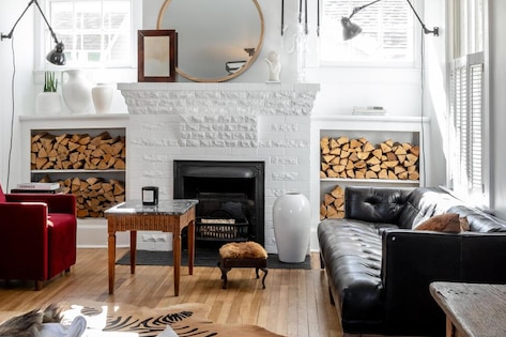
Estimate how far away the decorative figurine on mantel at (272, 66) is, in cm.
728.5
